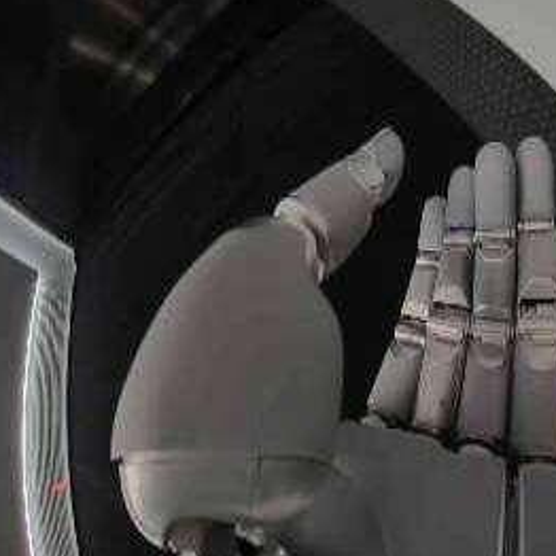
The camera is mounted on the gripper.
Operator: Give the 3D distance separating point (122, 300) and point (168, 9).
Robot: Estimated: 1.19 meters.
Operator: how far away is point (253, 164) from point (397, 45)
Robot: I get 0.92 meters.
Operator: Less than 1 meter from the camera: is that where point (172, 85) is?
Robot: No.
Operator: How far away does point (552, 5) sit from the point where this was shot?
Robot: 0.10 meters, roughly.
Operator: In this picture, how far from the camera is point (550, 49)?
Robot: Depth: 0.12 meters.
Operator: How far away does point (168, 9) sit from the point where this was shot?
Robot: Depth: 1.24 meters.
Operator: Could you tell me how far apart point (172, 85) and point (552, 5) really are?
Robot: Estimated: 1.82 meters.
